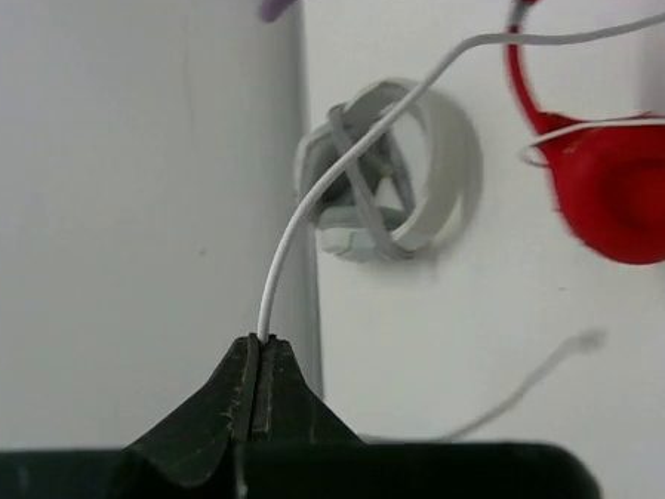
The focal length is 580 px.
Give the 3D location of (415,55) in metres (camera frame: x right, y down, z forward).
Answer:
(0.087, -0.205, 0.632)

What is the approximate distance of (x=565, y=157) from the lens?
1.131 ft

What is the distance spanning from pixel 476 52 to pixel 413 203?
0.160 metres

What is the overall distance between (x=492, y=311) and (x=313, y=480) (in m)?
0.551

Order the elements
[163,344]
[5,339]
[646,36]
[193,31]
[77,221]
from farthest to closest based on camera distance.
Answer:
[193,31], [163,344], [77,221], [5,339], [646,36]

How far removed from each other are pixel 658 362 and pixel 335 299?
0.385m

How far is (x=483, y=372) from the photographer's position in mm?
568

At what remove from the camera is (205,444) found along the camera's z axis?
0.077m

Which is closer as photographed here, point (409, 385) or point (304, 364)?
point (409, 385)

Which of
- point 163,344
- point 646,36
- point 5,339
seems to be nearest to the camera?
point 646,36

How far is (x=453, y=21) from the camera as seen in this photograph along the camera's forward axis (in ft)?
1.944

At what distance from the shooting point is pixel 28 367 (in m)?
0.610

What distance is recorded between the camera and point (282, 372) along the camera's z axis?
0.368 ft

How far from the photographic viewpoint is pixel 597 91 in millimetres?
481

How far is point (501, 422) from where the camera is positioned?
0.554 m

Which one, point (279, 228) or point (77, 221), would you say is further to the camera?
point (279, 228)

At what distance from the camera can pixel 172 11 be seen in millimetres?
737

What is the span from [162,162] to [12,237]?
19.9cm

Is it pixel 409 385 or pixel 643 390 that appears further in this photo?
pixel 409 385

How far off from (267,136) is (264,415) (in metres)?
0.744

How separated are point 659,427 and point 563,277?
0.134 meters

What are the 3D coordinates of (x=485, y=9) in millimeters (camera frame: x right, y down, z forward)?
(142, -225, 564)

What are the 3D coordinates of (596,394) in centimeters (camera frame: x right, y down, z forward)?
(21.5, 11.9, 48.2)
